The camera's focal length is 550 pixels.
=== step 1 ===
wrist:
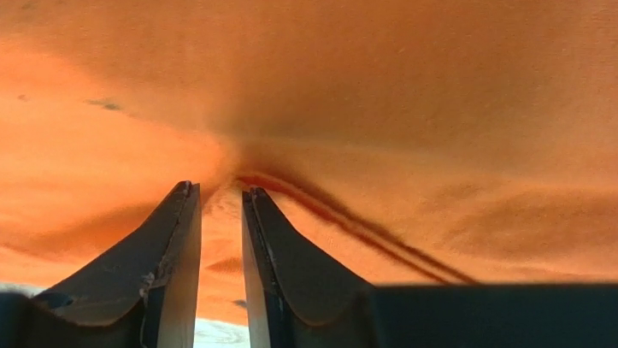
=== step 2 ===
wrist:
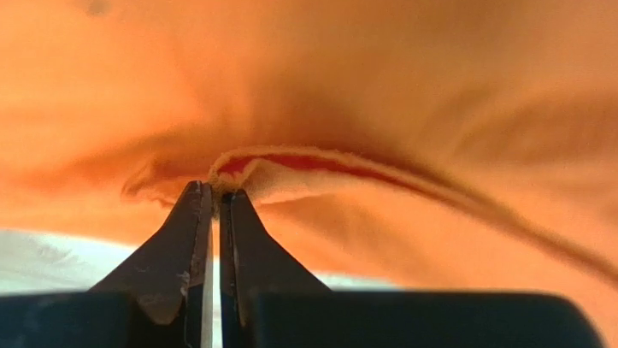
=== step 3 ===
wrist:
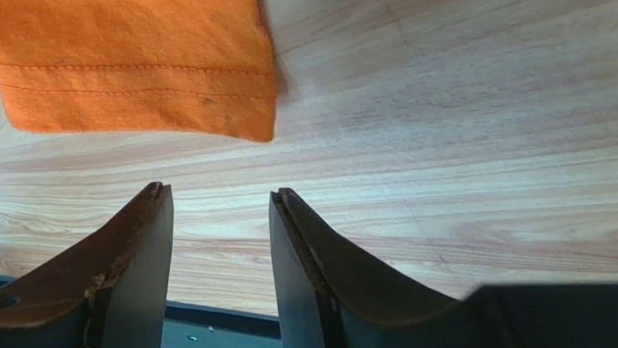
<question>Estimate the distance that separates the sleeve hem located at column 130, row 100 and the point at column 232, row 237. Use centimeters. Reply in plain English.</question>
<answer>A straight line from the sleeve hem located at column 130, row 100 to the point at column 232, row 237 would be 9.3 centimetres long.</answer>
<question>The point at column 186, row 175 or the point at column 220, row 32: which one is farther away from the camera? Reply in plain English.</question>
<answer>Measured from the camera, the farther of the point at column 186, row 175 and the point at column 220, row 32 is the point at column 186, row 175.</answer>
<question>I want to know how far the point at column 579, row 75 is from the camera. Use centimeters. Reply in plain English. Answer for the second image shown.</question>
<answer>Looking through the camera, the point at column 579, row 75 is about 12.5 centimetres away.</answer>
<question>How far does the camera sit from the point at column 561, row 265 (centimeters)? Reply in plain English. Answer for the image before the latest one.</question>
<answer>Measured from the camera, the point at column 561, row 265 is 17.0 centimetres away.</answer>
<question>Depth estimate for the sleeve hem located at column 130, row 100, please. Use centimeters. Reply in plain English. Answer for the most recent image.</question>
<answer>The sleeve hem located at column 130, row 100 is at a depth of 15.3 centimetres.</answer>
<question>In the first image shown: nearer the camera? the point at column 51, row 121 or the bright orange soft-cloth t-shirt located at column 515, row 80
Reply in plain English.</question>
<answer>Out of the point at column 51, row 121 and the bright orange soft-cloth t-shirt located at column 515, row 80, closest to the camera is the bright orange soft-cloth t-shirt located at column 515, row 80.</answer>
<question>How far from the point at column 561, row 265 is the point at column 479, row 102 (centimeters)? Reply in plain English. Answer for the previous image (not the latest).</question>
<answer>The estimated distance from the point at column 561, row 265 to the point at column 479, row 102 is 6.2 centimetres.</answer>
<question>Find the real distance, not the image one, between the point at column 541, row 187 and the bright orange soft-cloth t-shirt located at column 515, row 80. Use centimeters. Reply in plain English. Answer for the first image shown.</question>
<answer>From the point at column 541, row 187 to the bright orange soft-cloth t-shirt located at column 515, row 80 it is 3.1 centimetres.</answer>
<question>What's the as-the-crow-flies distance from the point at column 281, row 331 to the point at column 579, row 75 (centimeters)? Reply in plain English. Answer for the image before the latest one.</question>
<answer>Going straight from the point at column 281, row 331 to the point at column 579, row 75 covers 11.3 centimetres.</answer>
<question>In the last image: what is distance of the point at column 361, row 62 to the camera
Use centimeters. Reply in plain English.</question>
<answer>From the lens, the point at column 361, row 62 is about 13.2 centimetres away.</answer>
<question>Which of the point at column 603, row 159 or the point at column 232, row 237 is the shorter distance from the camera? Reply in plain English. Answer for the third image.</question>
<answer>Measured from the camera, the closer of the point at column 603, row 159 and the point at column 232, row 237 is the point at column 603, row 159.</answer>
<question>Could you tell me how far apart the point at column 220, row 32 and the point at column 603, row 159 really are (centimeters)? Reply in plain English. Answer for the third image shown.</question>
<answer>The real-world distance between the point at column 220, row 32 and the point at column 603, row 159 is approximately 9.2 centimetres.</answer>
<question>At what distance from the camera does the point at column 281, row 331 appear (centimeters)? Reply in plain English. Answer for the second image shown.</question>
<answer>Along the camera's viewing axis, the point at column 281, row 331 is 3.4 centimetres out.</answer>
